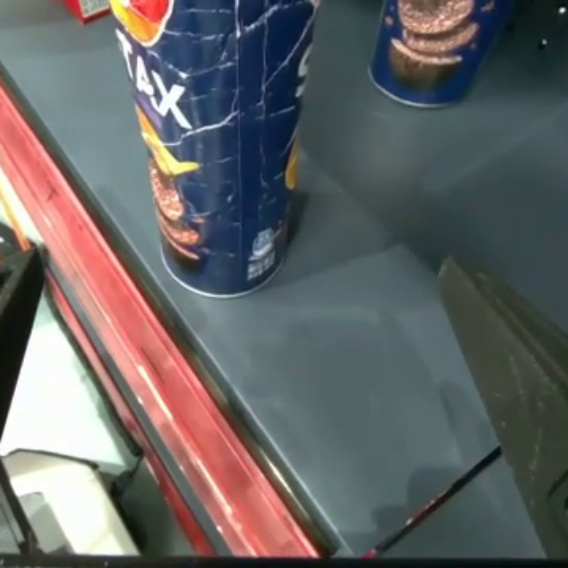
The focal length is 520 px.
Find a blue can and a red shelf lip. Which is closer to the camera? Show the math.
Blue can: at (439, 33), depth ≈ 28.8 cm
Red shelf lip: at (239, 497), depth ≈ 25.0 cm
Depths: 25.0 < 28.8
Closer: red shelf lip
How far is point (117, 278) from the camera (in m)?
0.29
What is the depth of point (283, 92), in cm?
16.4
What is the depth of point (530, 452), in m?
0.09
